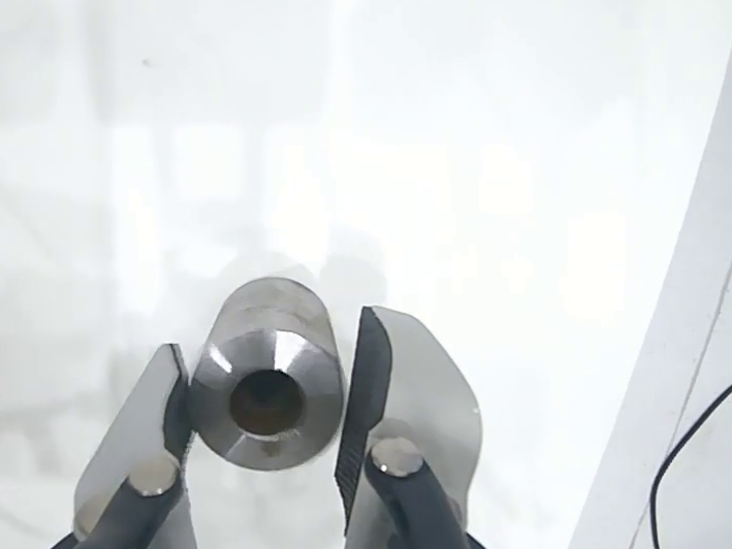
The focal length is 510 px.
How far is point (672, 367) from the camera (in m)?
0.768
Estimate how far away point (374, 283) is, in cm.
15.9
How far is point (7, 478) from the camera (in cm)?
19.4
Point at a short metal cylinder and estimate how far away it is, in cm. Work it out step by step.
Location: (267, 400)
Opposite edges: (193, 374), (342, 374)
Size in the image = 342 − 193 = 149 px
True size ≈ 3.0 cm
Distance from the camera = focal length × true size / size in the image = 510 × 3.0 / 149 = 10.3 cm
